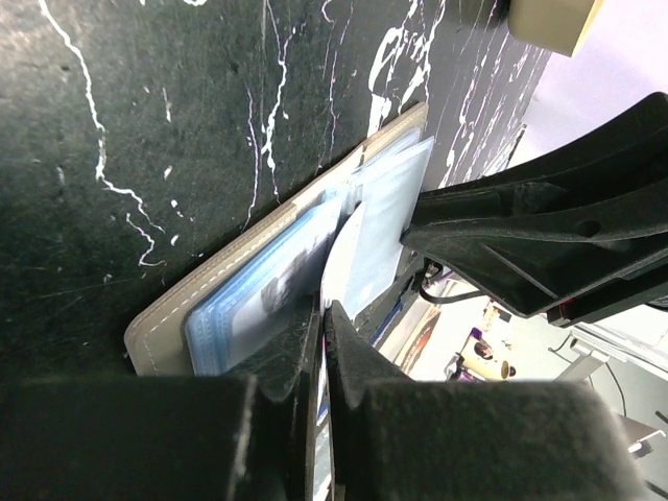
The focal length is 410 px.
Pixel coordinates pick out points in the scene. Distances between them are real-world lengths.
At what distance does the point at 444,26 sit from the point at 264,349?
14.9 cm

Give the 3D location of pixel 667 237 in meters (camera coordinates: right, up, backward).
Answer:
(0.133, 0.006, -0.158)

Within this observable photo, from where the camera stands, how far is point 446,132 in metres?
0.252

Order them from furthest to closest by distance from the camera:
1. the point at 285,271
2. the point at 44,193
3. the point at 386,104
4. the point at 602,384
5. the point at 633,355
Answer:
the point at 602,384, the point at 633,355, the point at 386,104, the point at 285,271, the point at 44,193

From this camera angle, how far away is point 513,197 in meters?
0.201

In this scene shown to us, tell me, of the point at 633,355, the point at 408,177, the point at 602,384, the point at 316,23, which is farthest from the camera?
the point at 602,384

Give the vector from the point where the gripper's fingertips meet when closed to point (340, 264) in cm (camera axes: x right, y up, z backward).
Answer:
(0.8, 1.4, -1.5)

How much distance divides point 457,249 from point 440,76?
8.4cm

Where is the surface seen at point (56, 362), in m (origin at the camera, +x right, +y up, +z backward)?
(-0.051, -0.021, -0.077)

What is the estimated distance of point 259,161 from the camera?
0.334 feet

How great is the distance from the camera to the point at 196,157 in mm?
83

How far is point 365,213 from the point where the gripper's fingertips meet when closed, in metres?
0.044

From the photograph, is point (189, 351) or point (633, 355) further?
point (633, 355)

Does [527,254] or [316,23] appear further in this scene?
[527,254]

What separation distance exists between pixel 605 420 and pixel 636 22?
68.2 centimetres

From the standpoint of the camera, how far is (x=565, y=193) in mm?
195

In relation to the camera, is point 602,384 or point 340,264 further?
point 602,384

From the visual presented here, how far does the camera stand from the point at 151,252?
8.5cm

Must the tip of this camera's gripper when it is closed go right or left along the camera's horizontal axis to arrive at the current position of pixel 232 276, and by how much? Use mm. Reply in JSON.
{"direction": "left", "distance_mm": 24}

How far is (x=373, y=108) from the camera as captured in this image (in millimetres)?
144

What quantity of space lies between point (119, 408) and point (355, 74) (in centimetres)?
11.4

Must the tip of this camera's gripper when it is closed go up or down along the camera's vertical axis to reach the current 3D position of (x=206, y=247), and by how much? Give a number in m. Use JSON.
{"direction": "up", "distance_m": 0.020}

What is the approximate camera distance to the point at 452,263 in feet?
0.701

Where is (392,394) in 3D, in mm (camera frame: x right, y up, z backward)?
(5, -11, -33)

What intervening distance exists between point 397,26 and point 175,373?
12.4cm

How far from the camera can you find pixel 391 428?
0.104ft

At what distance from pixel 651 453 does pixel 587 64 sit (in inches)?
25.72
